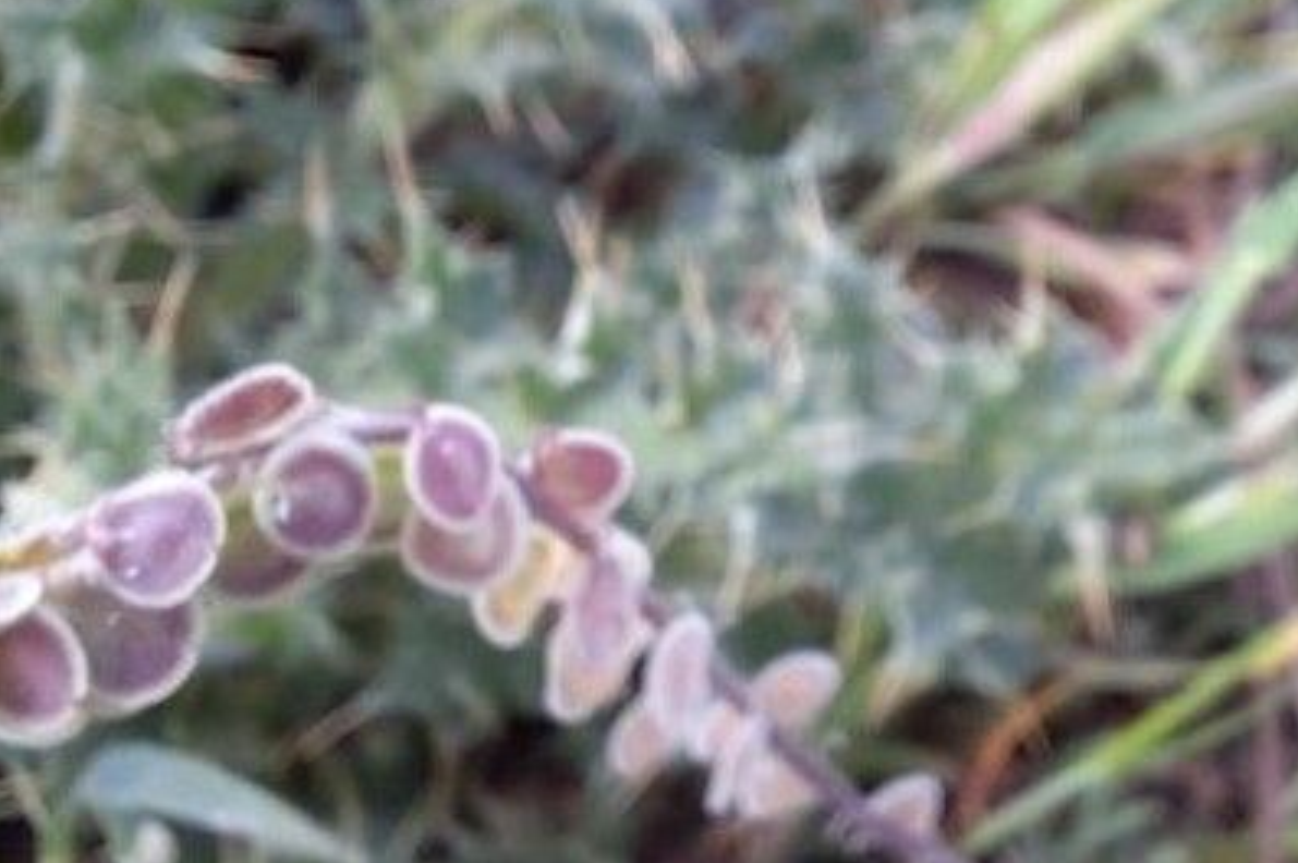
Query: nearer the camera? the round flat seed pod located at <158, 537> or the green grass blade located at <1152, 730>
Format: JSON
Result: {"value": "round flat seed pod"}
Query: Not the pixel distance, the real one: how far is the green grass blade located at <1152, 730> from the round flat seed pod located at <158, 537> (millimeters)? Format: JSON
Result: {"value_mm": 50}
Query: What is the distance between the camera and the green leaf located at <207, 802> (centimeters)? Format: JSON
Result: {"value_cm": 15.0}
